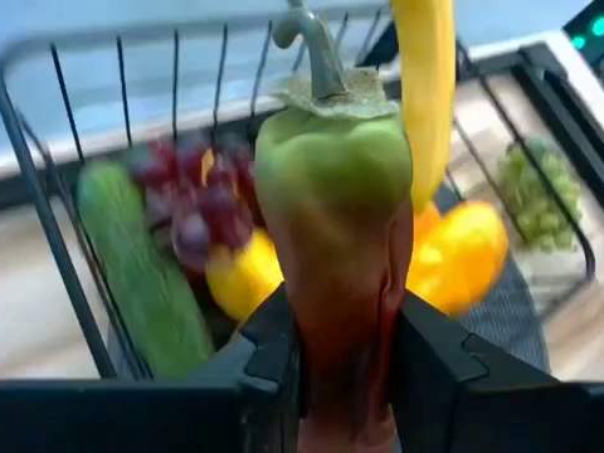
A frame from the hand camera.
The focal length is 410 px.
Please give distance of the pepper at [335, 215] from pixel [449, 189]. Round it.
37 centimetres.
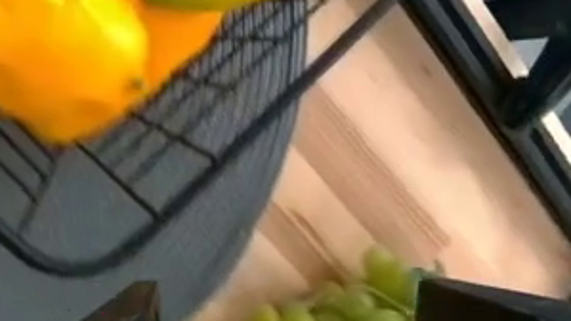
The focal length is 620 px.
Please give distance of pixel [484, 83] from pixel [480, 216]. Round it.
8 centimetres.
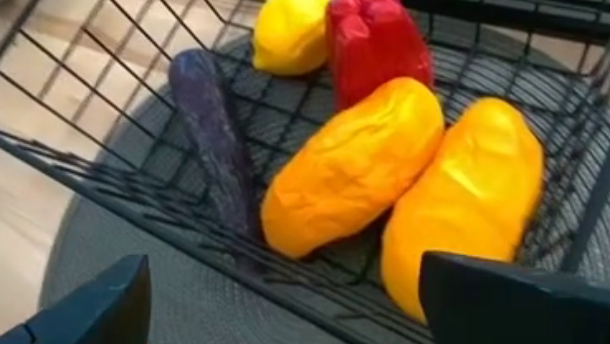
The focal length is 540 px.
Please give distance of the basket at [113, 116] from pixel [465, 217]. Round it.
27 centimetres.
